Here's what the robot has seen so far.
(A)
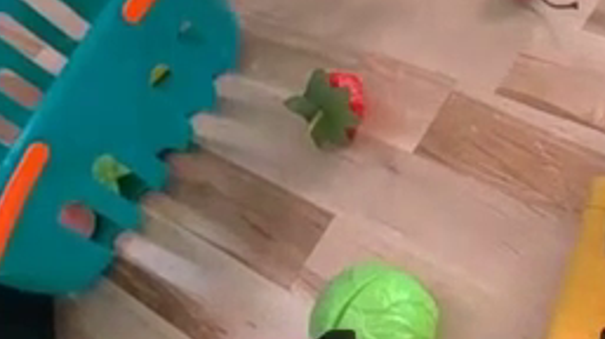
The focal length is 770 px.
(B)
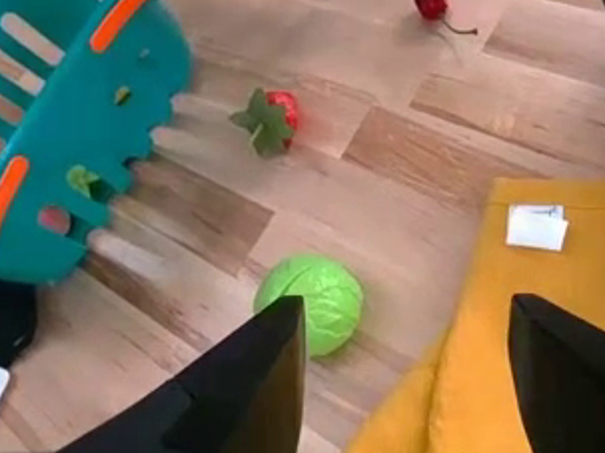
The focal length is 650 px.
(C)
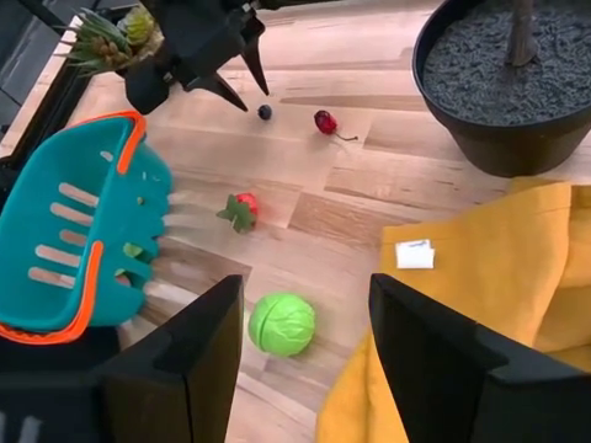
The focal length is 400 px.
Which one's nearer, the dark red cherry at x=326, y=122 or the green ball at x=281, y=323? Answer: The green ball
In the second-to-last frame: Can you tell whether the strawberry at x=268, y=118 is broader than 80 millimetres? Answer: No
